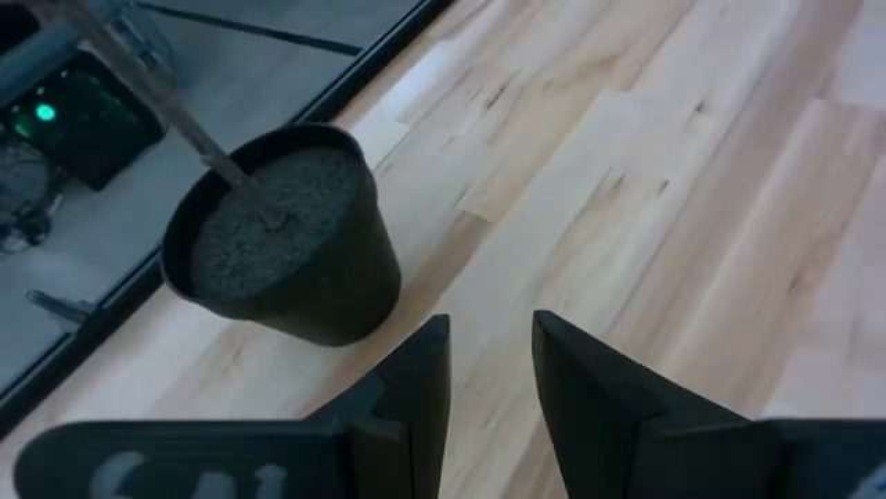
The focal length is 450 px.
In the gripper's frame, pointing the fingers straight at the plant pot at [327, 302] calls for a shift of 0.074 m left and 0.049 m down.
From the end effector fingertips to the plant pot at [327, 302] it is 0.146 m.
